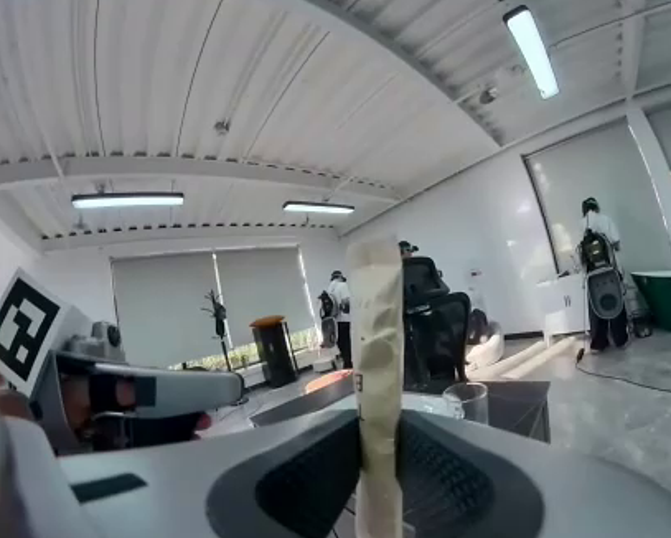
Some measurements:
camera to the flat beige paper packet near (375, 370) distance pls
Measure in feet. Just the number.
0.3
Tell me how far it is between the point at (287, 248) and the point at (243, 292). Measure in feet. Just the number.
4.0
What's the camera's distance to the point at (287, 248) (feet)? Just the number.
16.3
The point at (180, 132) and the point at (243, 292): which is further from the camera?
point at (243, 292)
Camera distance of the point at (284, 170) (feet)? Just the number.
10.3
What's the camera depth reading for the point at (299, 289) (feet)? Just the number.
16.0
